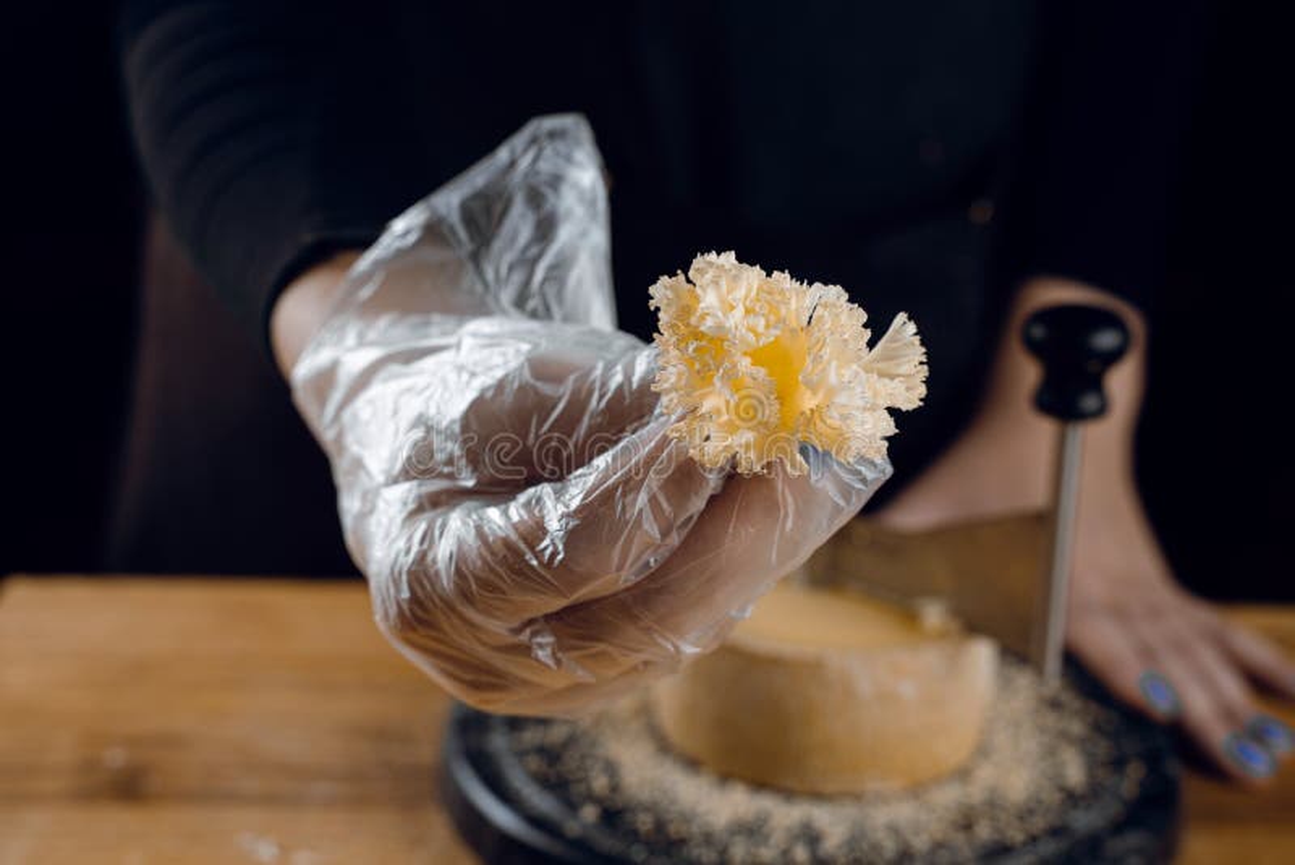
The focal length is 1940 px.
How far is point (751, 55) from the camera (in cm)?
81.7
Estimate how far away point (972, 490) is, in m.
0.880
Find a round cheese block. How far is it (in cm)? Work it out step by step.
Location: (831, 694)
Edge pixels: (653, 703), (993, 687)
Apparent size = √((993 − 653)² + (703 − 687)²) = 340 px
Physical size ≈ 11.4 cm
Depth = focal length × physical size / apparent size = 1940 × 11.4 / 340 = 65.0 cm
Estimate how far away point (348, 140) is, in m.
0.610
